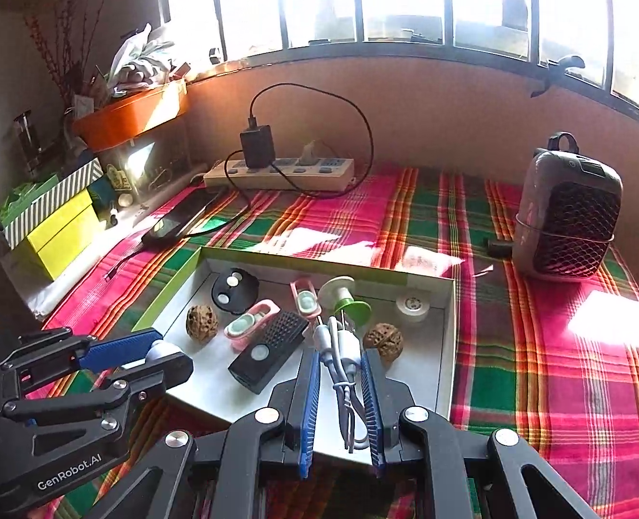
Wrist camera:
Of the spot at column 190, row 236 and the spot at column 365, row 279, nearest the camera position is the spot at column 365, row 279.
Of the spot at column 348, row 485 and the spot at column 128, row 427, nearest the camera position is the spot at column 128, row 427.
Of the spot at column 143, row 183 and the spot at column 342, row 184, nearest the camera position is the spot at column 342, row 184.
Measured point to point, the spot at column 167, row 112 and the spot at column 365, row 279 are 51.2 centimetres apart.
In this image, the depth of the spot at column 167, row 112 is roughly 47.5 centimetres.
